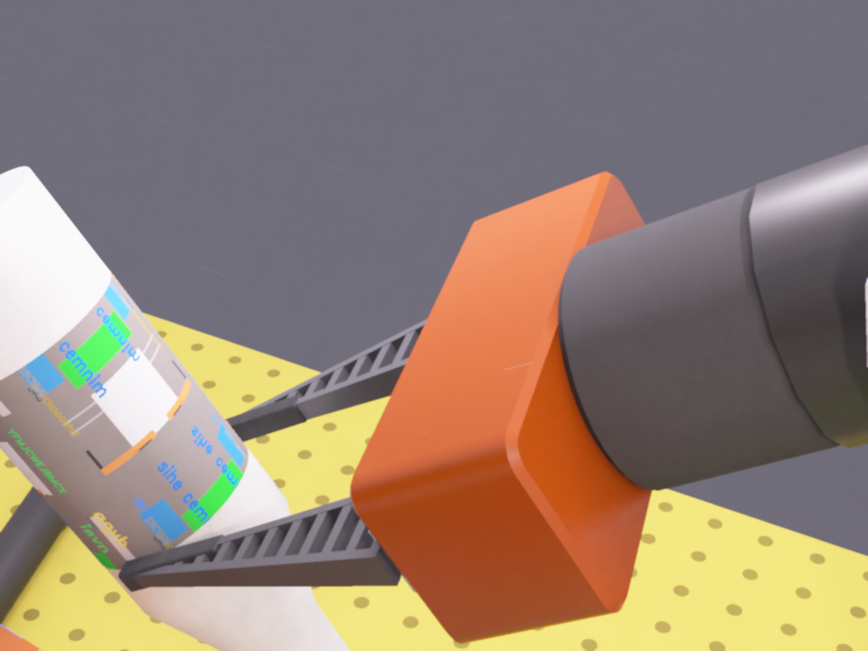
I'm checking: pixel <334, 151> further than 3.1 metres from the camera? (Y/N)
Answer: N
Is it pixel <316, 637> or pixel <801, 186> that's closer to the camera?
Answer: Pixel <801, 186>
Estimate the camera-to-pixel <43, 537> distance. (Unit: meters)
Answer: 0.697 metres
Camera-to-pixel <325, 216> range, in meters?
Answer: 2.199 metres
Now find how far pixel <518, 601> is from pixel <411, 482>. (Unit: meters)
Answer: 0.042 metres
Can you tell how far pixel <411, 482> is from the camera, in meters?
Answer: 0.340 metres
